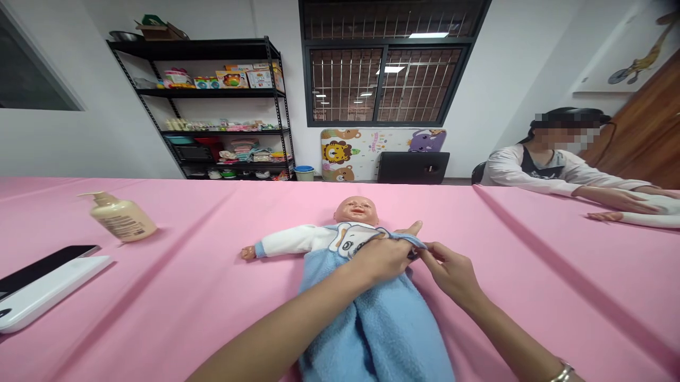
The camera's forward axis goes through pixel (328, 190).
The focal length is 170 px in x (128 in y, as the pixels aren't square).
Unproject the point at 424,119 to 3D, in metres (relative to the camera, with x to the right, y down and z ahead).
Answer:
(1.297, -1.270, 2.293)

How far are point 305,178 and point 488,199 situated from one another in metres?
1.917

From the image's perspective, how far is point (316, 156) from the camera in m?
2.287

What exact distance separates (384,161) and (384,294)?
2383 mm

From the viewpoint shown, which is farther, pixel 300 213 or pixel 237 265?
pixel 300 213

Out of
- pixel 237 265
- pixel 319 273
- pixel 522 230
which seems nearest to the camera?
pixel 319 273

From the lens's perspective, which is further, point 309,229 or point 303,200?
point 303,200

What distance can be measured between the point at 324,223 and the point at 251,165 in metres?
2.195

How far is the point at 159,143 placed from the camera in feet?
6.942

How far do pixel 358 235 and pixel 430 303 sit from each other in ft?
0.619

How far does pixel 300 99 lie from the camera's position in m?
1.969

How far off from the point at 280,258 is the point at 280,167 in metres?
2.032

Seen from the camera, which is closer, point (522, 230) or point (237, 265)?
point (237, 265)

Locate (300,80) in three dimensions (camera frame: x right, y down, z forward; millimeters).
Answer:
(-314, -1602, 1863)

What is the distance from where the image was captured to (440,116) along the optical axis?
7.013ft

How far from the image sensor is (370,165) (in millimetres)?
2367

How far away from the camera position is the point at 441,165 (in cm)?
241.5

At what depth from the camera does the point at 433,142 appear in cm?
226.9

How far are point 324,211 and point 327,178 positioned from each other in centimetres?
189.7

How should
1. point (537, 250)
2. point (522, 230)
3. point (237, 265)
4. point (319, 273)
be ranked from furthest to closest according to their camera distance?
point (522, 230) → point (537, 250) → point (237, 265) → point (319, 273)

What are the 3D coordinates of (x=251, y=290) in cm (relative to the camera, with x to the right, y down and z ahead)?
(-13.9, 23.7, 30.4)

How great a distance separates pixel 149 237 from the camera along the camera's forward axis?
1.494ft

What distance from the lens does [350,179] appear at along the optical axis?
2384 millimetres
